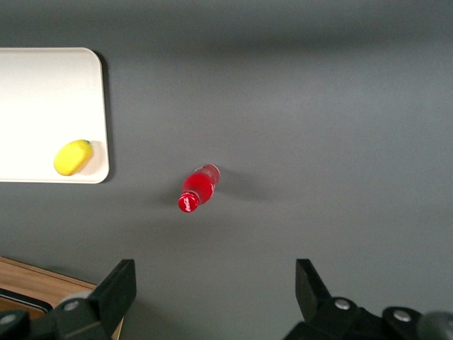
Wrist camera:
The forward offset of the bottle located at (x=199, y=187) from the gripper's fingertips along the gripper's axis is 27.5 centimetres.
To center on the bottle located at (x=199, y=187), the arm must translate left.
